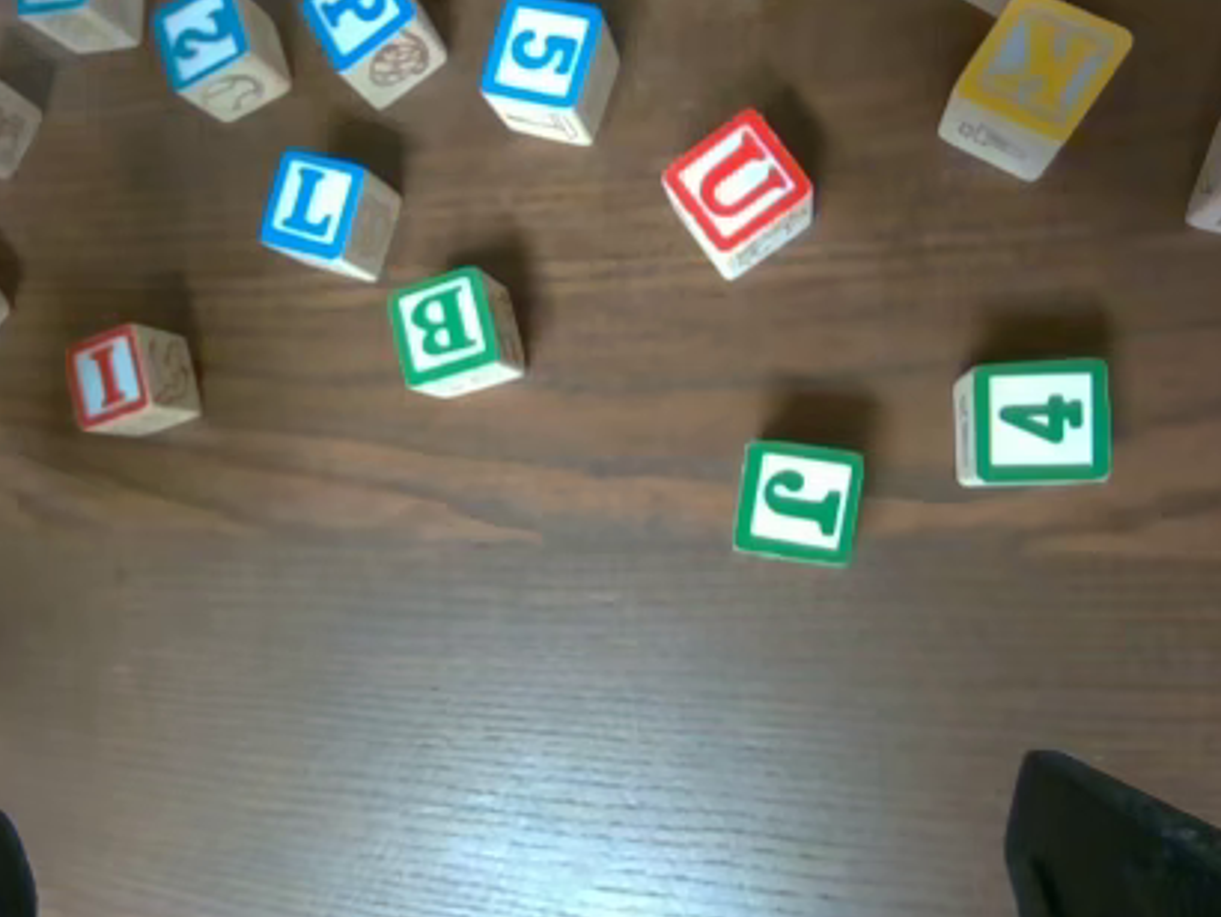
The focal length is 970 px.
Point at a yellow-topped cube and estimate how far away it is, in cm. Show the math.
Position in the image: (1052, 52)
Endpoints: (982, 50), (1082, 114)
Size in the image = √((1082 - 982)² + (114 - 50)²) = 119 px
Physical size ≈ 2.9 cm
Depth = focal length · physical size / size in the image = 970 · 2.9 / 119 = 23.6 cm
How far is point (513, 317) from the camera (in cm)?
30.7
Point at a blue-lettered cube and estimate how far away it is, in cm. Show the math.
Position in the image: (332, 215)
Endpoints: (273, 197), (390, 232)
Size in the image = √((390 - 273)² + (232 - 197)²) = 122 px
Physical size ≈ 3.8 cm
Depth = focal length · physical size / size in the image = 970 · 3.8 / 122 = 30.2 cm
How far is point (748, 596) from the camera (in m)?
0.289
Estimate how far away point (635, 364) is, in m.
0.299
